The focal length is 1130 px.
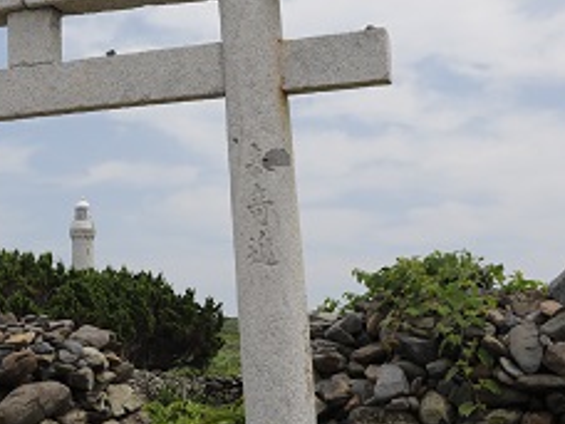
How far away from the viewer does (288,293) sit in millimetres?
5358

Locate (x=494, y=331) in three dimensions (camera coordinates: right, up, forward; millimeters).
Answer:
(1280, -722, 7148)

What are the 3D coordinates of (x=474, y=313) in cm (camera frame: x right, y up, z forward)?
(115, -61, 707)

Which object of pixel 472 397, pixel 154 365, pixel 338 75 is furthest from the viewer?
pixel 154 365

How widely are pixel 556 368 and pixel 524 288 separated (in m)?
1.12

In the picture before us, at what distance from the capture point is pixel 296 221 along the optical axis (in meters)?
5.45

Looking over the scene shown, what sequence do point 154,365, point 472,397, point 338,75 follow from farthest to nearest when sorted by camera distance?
point 154,365, point 472,397, point 338,75

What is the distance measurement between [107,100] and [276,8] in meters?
0.97

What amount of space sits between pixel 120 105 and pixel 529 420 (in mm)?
3063

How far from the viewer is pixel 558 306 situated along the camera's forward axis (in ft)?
24.3

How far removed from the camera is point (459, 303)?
23.4ft

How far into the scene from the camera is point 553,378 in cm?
681

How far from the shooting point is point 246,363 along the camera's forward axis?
5.42 meters

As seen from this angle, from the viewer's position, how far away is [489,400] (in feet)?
22.7

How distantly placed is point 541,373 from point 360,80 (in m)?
2.42

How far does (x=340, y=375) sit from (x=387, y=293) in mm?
623

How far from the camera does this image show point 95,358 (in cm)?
829

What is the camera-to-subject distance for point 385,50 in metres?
5.38

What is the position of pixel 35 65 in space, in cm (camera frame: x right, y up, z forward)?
(-131, 78, 591)

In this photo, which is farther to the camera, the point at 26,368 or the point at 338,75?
the point at 26,368

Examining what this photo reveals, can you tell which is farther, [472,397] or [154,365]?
[154,365]

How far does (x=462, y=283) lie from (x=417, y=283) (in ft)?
0.94

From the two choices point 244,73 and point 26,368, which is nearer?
point 244,73
